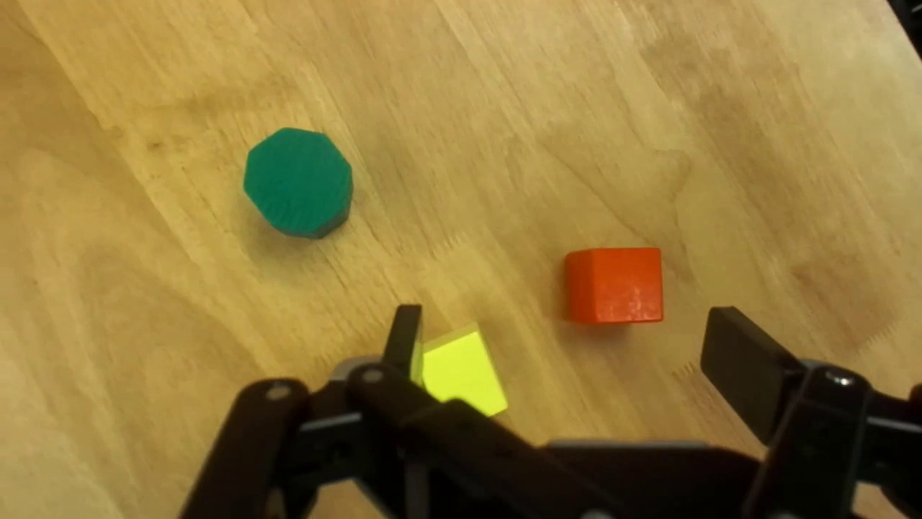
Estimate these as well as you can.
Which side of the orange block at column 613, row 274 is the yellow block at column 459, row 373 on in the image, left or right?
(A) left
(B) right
A

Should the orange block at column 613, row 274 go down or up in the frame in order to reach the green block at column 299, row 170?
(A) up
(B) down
A

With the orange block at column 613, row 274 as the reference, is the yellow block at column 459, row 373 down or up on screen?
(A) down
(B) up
A

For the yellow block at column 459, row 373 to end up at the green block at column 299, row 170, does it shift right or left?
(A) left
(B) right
A

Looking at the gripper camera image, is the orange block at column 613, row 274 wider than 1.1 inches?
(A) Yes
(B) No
A

